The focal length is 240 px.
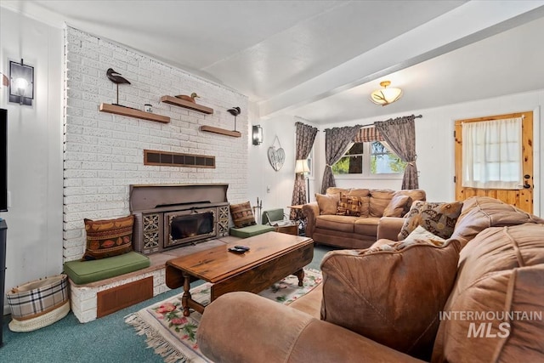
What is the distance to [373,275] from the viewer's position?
74cm

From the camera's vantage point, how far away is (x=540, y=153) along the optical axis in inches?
145

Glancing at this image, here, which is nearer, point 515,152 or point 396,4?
point 396,4

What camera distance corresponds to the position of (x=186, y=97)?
3.16 metres

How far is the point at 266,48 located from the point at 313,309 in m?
2.50

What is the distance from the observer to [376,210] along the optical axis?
13.4 ft

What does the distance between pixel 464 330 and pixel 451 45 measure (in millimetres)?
2455

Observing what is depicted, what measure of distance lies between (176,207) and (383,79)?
3183mm

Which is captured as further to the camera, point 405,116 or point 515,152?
point 405,116

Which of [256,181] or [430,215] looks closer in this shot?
[430,215]

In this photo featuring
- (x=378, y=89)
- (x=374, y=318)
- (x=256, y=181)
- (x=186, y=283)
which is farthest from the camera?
(x=256, y=181)

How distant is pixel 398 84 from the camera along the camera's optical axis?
3467 mm

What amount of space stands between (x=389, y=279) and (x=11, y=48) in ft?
10.5

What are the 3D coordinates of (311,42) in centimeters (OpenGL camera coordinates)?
(40, 142, -249)

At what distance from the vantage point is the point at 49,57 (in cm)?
224

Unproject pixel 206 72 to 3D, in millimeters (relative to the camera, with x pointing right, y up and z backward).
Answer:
(-886, 1463, -3279)

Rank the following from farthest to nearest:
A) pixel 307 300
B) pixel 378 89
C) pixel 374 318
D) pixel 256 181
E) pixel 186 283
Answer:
pixel 256 181 → pixel 378 89 → pixel 186 283 → pixel 307 300 → pixel 374 318

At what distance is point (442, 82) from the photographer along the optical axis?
3.38 meters

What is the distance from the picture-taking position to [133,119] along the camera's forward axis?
9.08ft

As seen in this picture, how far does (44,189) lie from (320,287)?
2.52 m

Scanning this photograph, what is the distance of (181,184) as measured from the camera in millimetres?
3141

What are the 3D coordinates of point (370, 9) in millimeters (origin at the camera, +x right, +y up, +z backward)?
(811, 1418, -2014)

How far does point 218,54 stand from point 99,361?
115 inches
